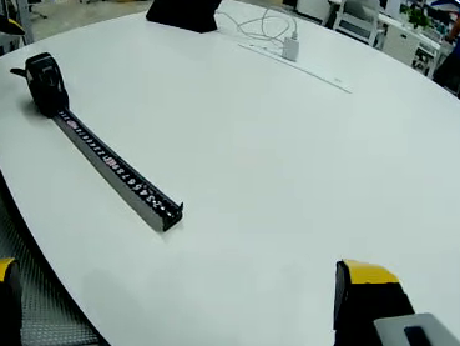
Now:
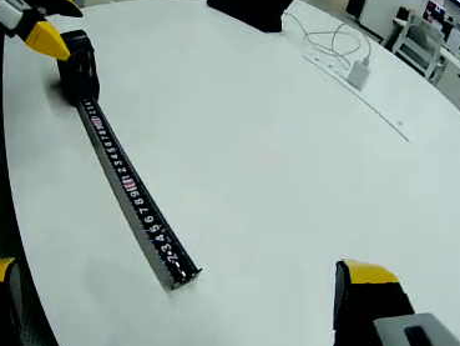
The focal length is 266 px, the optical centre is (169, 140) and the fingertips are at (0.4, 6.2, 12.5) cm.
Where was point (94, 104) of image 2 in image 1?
[66, 112]
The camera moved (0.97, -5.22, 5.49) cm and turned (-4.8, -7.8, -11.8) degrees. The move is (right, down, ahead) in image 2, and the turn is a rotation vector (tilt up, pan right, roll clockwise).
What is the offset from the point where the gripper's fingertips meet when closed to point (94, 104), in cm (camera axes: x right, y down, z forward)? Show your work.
Match in image 1: (66, 112)
Lens distortion: too large to triangulate
Depth by eye ≈ 32.5 cm
Right of the camera ≈ -9.6 cm
Down from the camera ≈ -4.6 cm
Offset = (right, down, depth) − fingertips = (-9.6, -4.6, 32.5) − (0.4, 6.2, 12.5) = (-10.0, -10.8, 20.0) cm
Between the fingers? no
